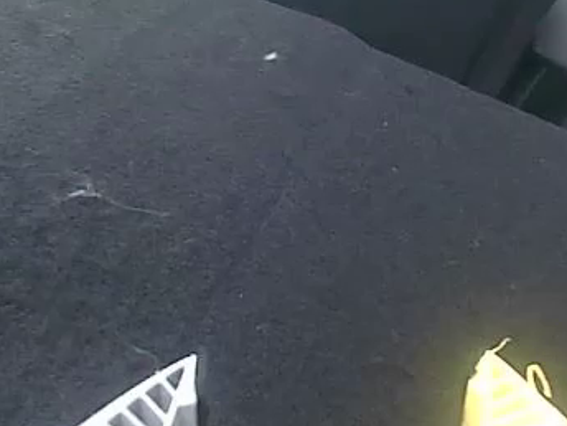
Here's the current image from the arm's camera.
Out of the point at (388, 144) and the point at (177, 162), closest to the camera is the point at (177, 162).
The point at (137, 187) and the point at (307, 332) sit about 0.091 metres from each other.
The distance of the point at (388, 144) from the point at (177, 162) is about 0.108 metres.
